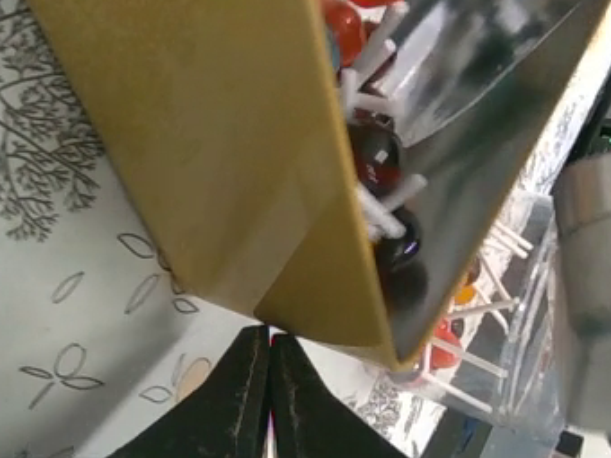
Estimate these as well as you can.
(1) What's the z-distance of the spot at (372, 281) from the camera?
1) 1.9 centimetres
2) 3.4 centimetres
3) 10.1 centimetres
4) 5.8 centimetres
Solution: 3
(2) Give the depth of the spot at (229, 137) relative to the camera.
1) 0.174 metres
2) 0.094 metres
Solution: 2
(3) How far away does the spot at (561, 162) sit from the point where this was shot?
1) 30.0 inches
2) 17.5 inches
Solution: 2
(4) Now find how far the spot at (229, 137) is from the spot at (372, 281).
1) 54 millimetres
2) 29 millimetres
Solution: 2
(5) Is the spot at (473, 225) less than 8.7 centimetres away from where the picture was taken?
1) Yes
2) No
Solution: 2
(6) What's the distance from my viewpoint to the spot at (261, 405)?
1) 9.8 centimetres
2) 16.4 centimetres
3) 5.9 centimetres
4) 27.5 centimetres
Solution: 1
